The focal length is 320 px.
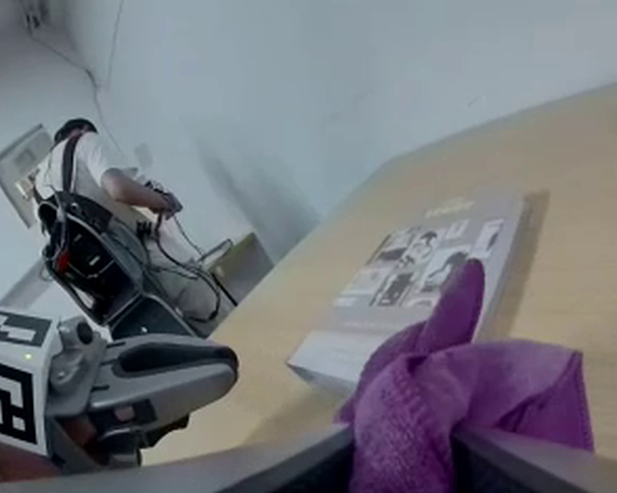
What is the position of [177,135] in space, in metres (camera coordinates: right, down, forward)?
(-0.777, -0.638, 1.846)

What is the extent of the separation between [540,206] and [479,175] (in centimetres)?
18.2

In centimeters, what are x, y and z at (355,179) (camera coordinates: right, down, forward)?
(16.5, -24.7, 114.2)

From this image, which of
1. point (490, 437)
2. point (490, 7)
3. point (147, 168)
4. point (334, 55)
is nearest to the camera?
point (490, 437)

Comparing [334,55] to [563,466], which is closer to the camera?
[563,466]

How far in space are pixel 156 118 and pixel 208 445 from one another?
2.026m

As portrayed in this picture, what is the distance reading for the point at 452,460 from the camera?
0.075m

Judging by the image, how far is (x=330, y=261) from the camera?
541 millimetres

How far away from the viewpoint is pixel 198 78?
140.4 cm

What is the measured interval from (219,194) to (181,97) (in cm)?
58.1

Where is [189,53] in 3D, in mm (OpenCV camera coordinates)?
(-559, -842, 1335)

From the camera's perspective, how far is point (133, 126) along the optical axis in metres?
2.208

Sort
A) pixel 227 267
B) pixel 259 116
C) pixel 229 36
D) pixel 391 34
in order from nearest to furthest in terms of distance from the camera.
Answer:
pixel 391 34
pixel 229 36
pixel 259 116
pixel 227 267

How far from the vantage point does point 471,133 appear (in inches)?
27.05

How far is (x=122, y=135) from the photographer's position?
88.36 inches

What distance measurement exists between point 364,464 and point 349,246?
0.471 meters

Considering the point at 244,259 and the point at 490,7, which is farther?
the point at 244,259

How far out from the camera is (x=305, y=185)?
136.1 centimetres

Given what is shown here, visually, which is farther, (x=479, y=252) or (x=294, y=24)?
(x=294, y=24)

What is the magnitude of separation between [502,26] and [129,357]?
84.4cm

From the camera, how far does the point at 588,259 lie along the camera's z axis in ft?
0.613

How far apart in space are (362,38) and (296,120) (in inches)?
16.47

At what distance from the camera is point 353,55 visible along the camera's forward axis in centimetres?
84.6
